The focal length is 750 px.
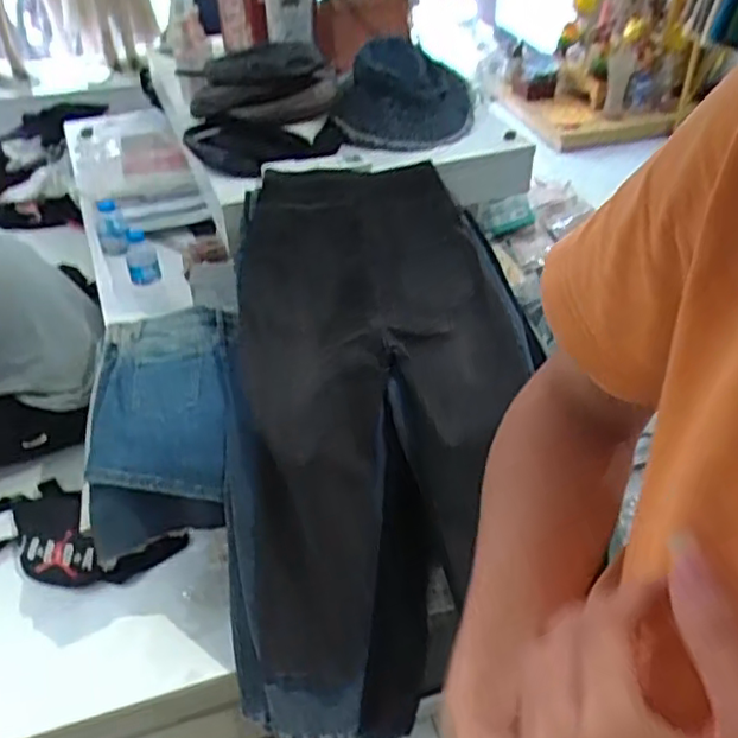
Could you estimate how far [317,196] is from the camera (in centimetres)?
118.2

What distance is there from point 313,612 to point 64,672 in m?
0.431

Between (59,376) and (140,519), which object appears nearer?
(140,519)

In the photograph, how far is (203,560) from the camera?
1.378 metres

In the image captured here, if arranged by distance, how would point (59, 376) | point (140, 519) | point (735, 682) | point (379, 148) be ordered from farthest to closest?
point (59, 376)
point (379, 148)
point (140, 519)
point (735, 682)

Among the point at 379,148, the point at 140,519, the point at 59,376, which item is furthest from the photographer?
the point at 59,376

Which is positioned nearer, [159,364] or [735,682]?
[735,682]

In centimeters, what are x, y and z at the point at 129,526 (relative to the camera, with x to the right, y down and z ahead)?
(-37.0, 24.4, 116.2)

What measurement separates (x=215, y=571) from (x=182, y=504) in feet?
0.842

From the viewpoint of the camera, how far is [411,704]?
1.352 metres

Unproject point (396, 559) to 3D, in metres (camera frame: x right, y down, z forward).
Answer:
(0.047, 0.320, 1.262)

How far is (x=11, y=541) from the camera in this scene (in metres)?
1.414

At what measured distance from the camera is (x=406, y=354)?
3.670 ft

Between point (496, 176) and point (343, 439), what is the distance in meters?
0.549

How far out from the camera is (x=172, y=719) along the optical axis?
57.73 inches

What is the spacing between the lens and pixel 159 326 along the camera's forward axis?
4.340ft

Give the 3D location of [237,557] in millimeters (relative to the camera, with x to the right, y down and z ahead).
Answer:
(-208, 298, 1188)

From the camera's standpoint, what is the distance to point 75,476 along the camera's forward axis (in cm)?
155.9

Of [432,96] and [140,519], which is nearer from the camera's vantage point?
[140,519]

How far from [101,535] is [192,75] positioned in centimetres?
87.7

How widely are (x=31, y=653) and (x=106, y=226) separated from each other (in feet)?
2.469

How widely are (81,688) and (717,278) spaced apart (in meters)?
1.220

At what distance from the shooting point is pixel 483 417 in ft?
4.121
